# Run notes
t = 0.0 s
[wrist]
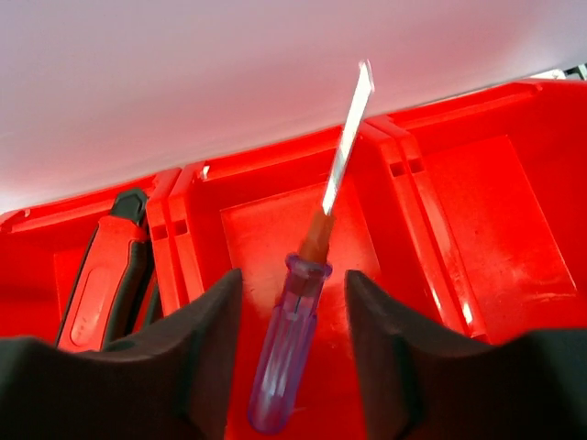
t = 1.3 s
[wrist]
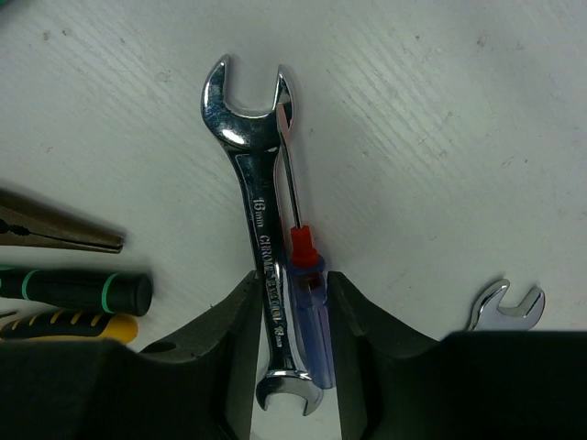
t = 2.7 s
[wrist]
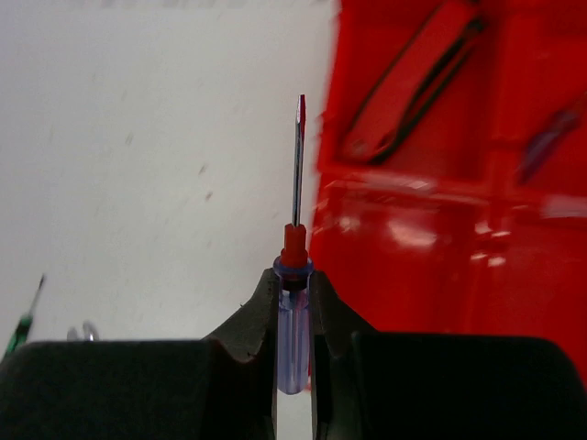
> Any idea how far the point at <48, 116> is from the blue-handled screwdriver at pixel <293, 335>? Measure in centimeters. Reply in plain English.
Measured in 3D, the distance from the point at <48, 116> to the blue-handled screwdriver at pixel <293, 335> is 40.0 cm.
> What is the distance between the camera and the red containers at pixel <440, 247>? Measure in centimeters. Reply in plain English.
The red containers at pixel <440, 247> have a depth from the camera of 29.0 cm.
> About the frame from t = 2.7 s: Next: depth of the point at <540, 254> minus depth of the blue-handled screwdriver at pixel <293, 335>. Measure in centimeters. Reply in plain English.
Compared with the blue-handled screwdriver at pixel <293, 335>, the point at <540, 254> is farther from the lens by 12.7 cm.
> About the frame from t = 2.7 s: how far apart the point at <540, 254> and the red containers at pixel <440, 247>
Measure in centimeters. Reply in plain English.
The Euclidean distance from the point at <540, 254> to the red containers at pixel <440, 247> measures 7.1 cm.
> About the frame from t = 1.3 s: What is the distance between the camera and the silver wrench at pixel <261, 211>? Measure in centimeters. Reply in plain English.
Seen from the camera, the silver wrench at pixel <261, 211> lies at a depth of 14.0 cm.
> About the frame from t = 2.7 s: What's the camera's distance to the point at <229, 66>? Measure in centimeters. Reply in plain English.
The depth at the point at <229, 66> is 35.1 cm.
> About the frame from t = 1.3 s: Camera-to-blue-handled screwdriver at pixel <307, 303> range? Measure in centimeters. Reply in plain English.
The depth of the blue-handled screwdriver at pixel <307, 303> is 15.4 cm.
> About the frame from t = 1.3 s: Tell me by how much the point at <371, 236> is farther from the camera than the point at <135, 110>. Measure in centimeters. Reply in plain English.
Measured from the camera, the point at <371, 236> sits behind the point at <135, 110> by 2.1 cm.
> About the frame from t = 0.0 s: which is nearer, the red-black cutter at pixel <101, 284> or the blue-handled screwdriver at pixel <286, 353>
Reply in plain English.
Of the red-black cutter at pixel <101, 284> and the blue-handled screwdriver at pixel <286, 353>, the camera is closer to the blue-handled screwdriver.
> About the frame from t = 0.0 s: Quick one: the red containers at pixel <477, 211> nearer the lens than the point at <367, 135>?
No
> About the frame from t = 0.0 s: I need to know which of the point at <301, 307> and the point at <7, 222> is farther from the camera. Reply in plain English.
In terms of distance to the camera, between the point at <301, 307> and the point at <7, 222> the larger belongs to the point at <7, 222>.
